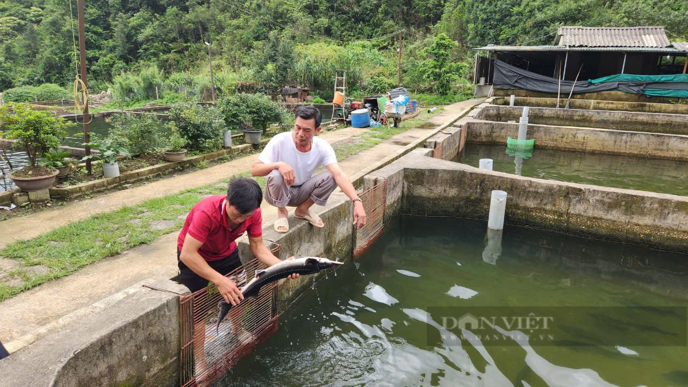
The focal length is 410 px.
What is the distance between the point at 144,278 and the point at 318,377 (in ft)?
6.66

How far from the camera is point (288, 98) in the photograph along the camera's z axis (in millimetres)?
23641

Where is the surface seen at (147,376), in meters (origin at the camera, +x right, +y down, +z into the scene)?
(-1.38, 1.28, 2.89)

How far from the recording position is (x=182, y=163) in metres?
8.56

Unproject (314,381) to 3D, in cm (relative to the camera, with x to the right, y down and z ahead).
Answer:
(-24, 152, 333)

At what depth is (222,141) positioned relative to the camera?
9.94 m

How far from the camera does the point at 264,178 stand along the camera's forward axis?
25.7 ft

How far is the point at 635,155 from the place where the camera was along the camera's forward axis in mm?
11930

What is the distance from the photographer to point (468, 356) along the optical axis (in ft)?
12.2

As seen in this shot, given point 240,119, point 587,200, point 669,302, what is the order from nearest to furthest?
point 669,302
point 587,200
point 240,119

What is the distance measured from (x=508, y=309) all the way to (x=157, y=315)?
11.5 ft

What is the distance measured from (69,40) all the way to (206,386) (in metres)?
48.1

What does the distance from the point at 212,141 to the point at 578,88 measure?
16069 mm

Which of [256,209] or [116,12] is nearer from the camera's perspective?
[256,209]

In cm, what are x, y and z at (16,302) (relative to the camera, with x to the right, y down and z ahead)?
(-289, 97, 364)

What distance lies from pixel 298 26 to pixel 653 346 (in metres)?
39.0

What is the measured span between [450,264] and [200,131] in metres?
6.38

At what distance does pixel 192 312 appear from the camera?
3115mm

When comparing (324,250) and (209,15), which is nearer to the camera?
(324,250)

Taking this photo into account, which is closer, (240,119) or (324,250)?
(324,250)

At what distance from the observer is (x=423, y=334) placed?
403cm

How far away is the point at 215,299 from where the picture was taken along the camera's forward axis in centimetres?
342

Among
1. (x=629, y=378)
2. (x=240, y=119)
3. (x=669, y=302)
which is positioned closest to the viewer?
(x=629, y=378)
